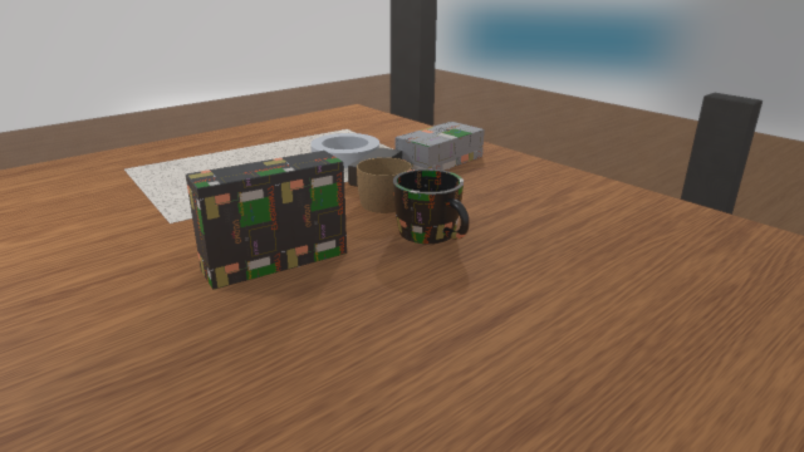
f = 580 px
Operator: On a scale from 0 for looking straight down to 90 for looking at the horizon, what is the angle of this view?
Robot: 65°
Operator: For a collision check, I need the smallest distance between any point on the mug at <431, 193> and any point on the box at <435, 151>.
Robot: 15 cm
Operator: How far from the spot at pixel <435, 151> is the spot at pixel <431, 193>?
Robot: 25 cm
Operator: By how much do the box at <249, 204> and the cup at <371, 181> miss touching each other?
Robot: 9 cm
